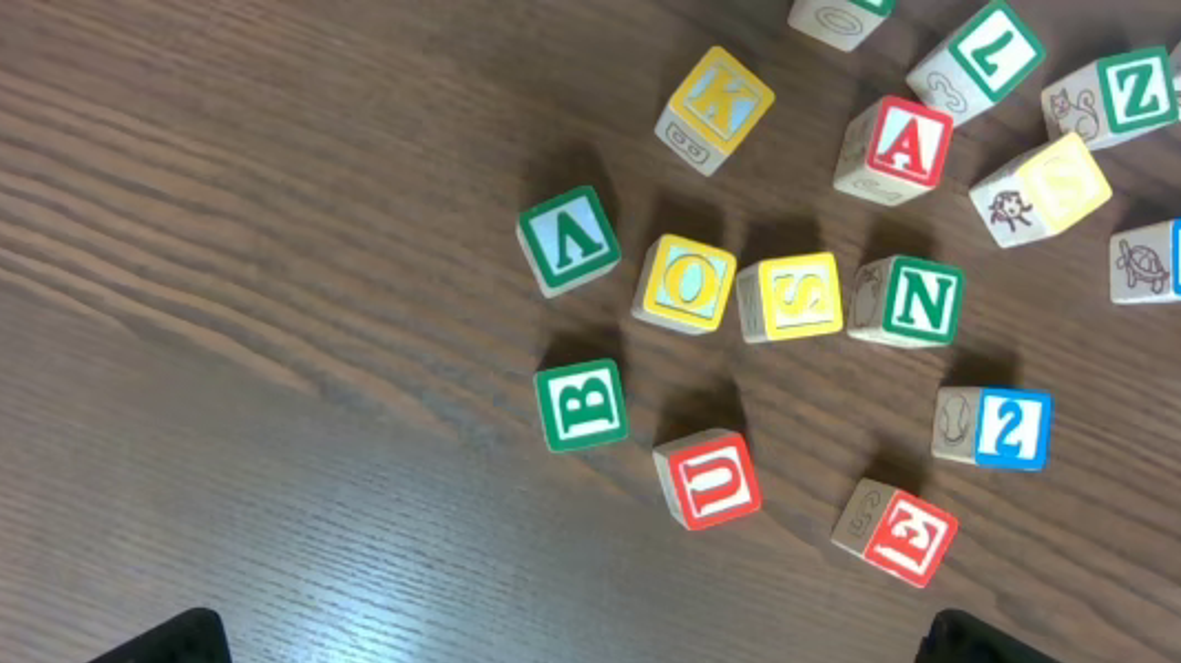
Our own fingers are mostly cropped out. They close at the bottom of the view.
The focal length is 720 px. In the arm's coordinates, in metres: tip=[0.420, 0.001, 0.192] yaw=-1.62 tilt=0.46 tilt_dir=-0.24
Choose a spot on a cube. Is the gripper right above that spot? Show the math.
Cube: at (719, 102)
Going straight down, the gripper lands at: (520, 481)
Error right in the image ≈ 0.070 m
Error up in the image ≈ 0.144 m
Image right, in the arm's axes = (cos(yaw), sin(yaw)) = (cos(-1.62), sin(-1.62)) = (-0.049, -0.999)
Image up, in the arm's axes = (-sin(yaw), cos(yaw)) = (0.999, -0.049)
Move = error right × image right + error up × image up = 0.070 × (-0.049, -0.999) + 0.144 × (0.999, -0.049) = (0.140, -0.077) m
Goal = tip + move = (0.420, 0.001) + (0.140, -0.077) = (0.560, -0.076) m
Distance to move = √(0.140² + (-0.077)²) = 0.160 m
Lined up (within 0.02 m)? 0.160 ≥ 0.02, so no
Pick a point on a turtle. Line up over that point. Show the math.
Turtle: at (1135, 261)
Going straight down, the gripper lands at: (520, 481)
Error right in the image ≈ 0.252 m
Error up in the image ≈ 0.092 m
Image right, in the arm's axes = (cos(yaw), sin(yaw)) = (cos(-1.62), sin(-1.62)) = (-0.049, -0.999)
Image up, in the arm's axes = (-sin(yaw), cos(yaw)) = (0.999, -0.049)
Move = error right × image right + error up × image up = 0.252 × (-0.049, -0.999) + 0.092 × (0.999, -0.049) = (0.080, -0.256) m
Goal = tip + move = (0.420, 0.001) + (0.080, -0.256) = (0.500, -0.255) m
Distance to move = √(0.080² + (-0.256)²) = 0.268 m
Lined up to begin with (within 0.02 m)? 0.268 ≥ 0.02, so no
